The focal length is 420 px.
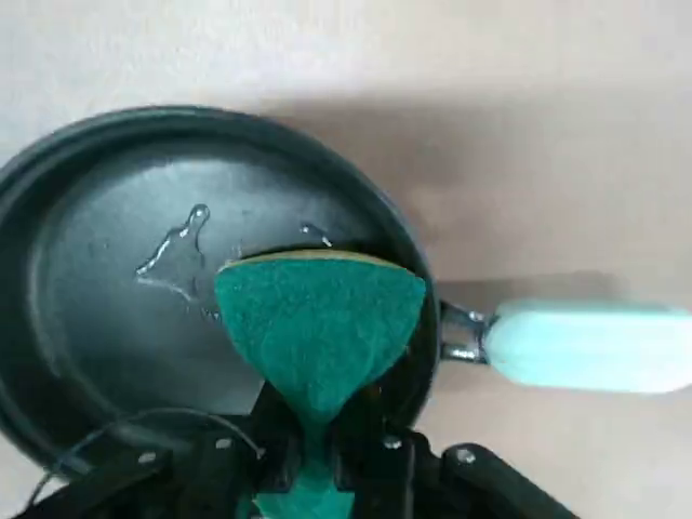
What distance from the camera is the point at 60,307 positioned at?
0.161m

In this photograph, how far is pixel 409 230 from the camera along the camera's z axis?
0.132 m

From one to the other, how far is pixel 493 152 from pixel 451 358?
0.076 m

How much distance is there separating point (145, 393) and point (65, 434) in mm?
31

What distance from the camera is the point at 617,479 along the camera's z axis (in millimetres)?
216

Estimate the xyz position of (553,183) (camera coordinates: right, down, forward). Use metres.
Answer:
(0.077, -0.030, 0.156)

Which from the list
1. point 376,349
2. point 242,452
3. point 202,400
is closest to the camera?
point 242,452

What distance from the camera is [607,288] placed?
174mm

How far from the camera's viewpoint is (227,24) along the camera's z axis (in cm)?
13.3

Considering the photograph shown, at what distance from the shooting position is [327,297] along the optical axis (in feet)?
0.418

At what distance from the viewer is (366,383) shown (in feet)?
0.414

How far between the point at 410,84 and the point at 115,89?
9.9 cm

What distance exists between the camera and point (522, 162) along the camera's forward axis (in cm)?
15.3

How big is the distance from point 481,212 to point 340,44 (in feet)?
0.257

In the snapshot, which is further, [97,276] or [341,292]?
[97,276]

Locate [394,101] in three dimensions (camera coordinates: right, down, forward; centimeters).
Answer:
(1.5, -5.6, 14.4)

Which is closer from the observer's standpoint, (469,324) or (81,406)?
(469,324)

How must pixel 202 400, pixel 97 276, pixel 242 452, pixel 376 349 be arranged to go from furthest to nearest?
pixel 202 400
pixel 97 276
pixel 376 349
pixel 242 452

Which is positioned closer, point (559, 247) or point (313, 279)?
point (313, 279)

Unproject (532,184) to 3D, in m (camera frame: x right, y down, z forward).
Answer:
(0.069, -0.030, 0.156)

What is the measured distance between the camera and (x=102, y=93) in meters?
0.139

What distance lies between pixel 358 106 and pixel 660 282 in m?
0.145

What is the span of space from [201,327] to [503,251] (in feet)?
0.410
